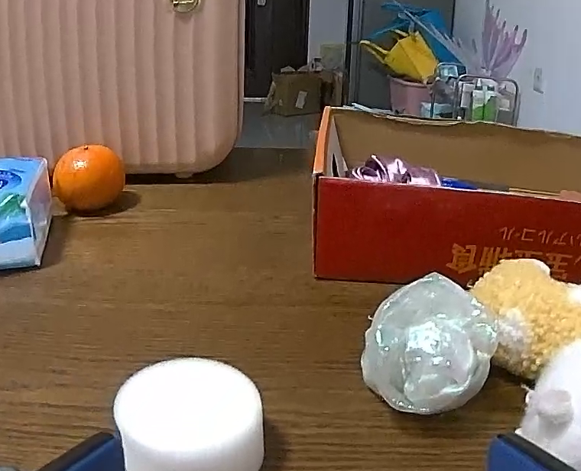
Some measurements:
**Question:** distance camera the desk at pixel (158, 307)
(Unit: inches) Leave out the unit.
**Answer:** 13.5

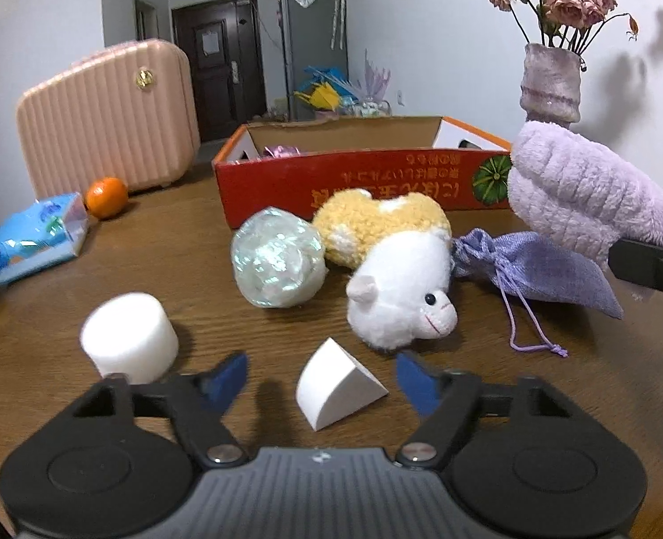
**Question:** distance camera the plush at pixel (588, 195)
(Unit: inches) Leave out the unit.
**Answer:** 4.4

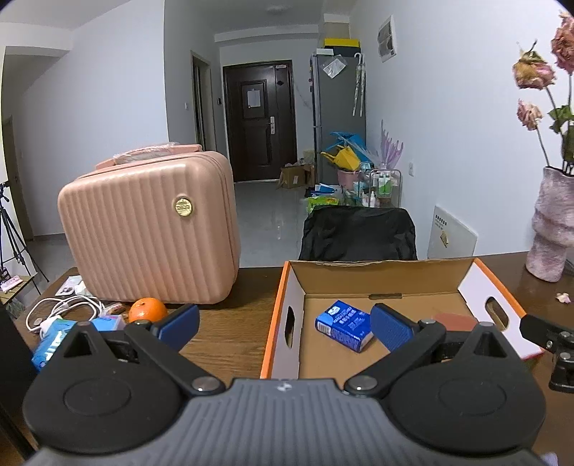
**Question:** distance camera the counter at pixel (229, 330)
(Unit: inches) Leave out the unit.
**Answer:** 14.9

